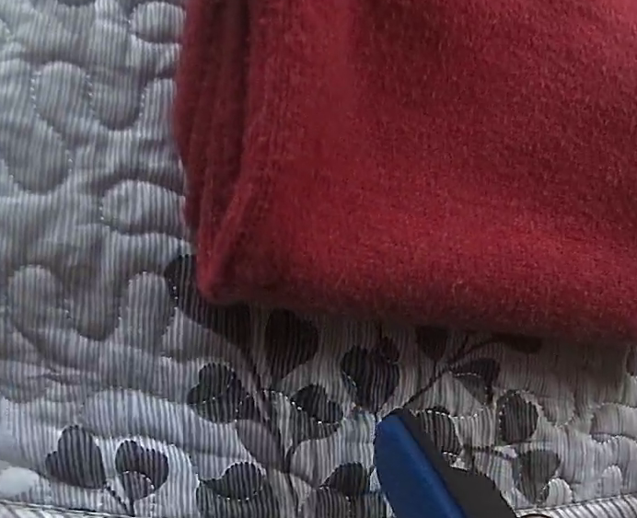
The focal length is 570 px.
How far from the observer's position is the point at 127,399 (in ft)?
0.549

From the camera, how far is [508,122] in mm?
167

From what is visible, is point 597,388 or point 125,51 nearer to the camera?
point 125,51

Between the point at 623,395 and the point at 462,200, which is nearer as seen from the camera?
the point at 462,200

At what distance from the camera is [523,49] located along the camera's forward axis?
170 millimetres

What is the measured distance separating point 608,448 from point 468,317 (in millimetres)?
128

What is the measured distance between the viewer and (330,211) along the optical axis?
0.473 feet

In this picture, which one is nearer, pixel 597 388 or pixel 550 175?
pixel 550 175

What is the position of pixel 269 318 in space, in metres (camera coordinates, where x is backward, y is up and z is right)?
(-0.181, -0.019, -0.016)

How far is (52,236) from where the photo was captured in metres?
0.159

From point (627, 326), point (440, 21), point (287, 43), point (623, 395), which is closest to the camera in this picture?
point (287, 43)

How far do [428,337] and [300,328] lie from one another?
0.051 metres

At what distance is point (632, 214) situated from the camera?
18.8 centimetres

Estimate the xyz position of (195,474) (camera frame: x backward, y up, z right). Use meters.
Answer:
(-0.175, -0.072, -0.038)

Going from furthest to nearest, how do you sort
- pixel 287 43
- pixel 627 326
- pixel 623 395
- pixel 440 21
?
1. pixel 623 395
2. pixel 627 326
3. pixel 440 21
4. pixel 287 43

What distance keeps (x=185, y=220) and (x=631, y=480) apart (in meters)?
0.240

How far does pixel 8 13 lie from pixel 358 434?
19.1cm

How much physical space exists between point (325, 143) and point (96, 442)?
0.115 m

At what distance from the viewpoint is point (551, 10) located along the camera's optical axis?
0.175 metres

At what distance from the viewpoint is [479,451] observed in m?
0.205

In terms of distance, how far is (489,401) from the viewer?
0.687 ft

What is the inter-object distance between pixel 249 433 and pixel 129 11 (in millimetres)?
152

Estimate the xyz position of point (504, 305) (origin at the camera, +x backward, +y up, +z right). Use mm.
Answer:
(-170, -14, 59)
